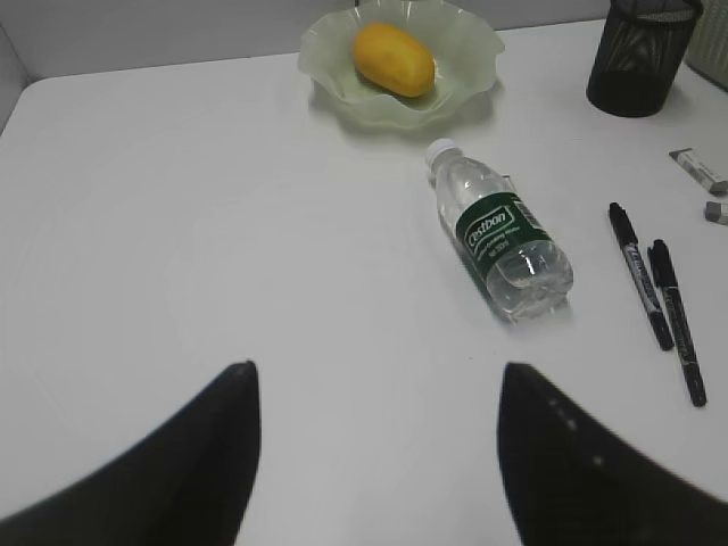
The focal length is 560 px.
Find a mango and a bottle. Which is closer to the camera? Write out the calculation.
Mango: at (393, 59), depth ~ 57.0 cm
Bottle: at (527, 273), depth ~ 38.7 cm
Comparison: 38.7 < 57.0
Closer to the camera: bottle
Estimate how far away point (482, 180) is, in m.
0.442
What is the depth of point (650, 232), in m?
0.468
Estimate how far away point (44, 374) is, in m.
0.401
